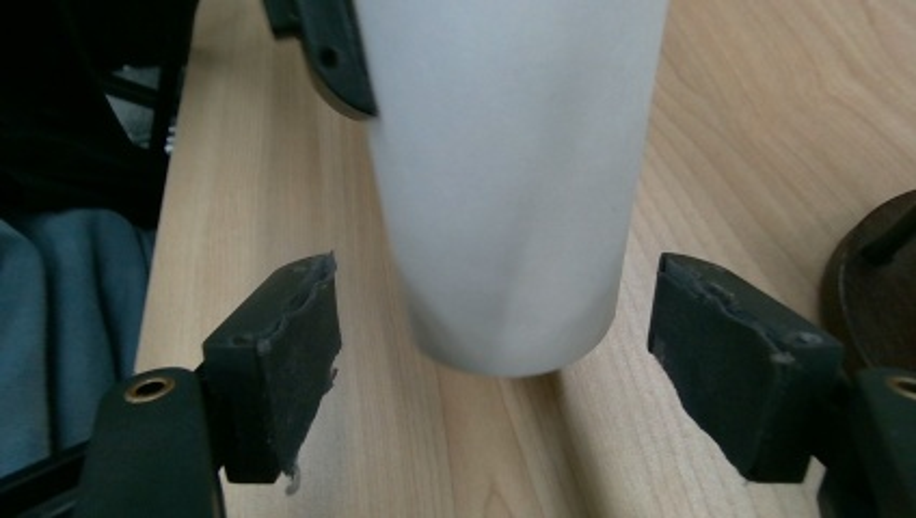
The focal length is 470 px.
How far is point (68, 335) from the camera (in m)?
0.18
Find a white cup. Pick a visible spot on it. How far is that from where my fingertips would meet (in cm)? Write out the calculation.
Where the fingertips would meet: pixel (494, 286), depth ≈ 11.2 cm
White cup: pixel (513, 80), depth ≈ 8.1 cm
Ahead = object depth - fingertip depth = 8.1 - 11.2 = -3.1 cm
Right of the fingertips ≈ 0.1 cm
Down from the fingertips ≈ -3.7 cm
Distance = √(ahead² + right² + down²) = √((-3.1)² + 0.1² + (-3.7)²) = 4.8 cm
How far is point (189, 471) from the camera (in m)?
0.05
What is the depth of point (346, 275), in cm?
18.8
